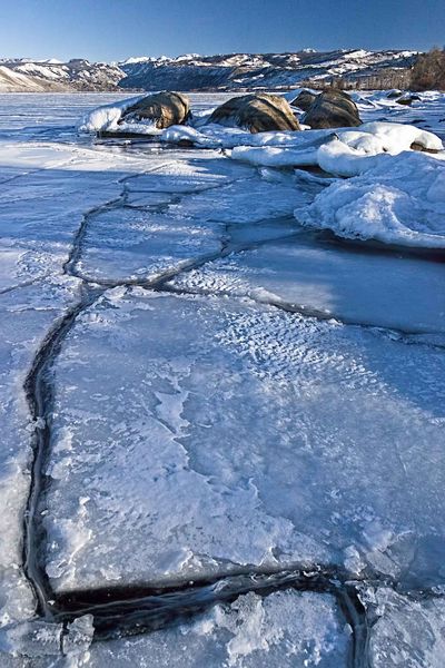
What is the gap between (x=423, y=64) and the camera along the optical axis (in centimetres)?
2080

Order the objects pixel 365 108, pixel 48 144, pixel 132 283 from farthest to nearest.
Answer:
pixel 365 108 → pixel 48 144 → pixel 132 283

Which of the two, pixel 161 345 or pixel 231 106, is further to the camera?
pixel 231 106

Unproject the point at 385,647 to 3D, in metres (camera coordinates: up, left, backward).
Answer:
(-0.40, -0.21, -0.60)

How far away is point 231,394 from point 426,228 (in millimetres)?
1697

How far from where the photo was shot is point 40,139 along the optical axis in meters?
6.90

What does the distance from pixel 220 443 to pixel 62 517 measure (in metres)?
0.32

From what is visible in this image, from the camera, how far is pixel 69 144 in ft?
21.3

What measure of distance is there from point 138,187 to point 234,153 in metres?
2.05

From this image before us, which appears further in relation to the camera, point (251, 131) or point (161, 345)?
point (251, 131)

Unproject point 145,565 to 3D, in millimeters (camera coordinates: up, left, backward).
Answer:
(-348, 116, -714)

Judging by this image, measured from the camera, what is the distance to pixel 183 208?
304 cm

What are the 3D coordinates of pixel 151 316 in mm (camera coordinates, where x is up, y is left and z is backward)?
(55, 227, -1525)

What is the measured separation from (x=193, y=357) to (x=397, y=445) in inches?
22.2

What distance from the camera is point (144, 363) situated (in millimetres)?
1255

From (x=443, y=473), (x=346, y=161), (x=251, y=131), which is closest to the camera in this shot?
(x=443, y=473)

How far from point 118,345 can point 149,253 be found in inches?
35.1

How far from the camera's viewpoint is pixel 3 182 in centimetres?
390

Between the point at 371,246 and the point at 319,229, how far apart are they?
0.35 meters

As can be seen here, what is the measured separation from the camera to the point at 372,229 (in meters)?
2.34

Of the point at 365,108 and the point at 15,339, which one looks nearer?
the point at 15,339

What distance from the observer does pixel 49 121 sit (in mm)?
9641

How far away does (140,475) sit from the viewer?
2.86 feet
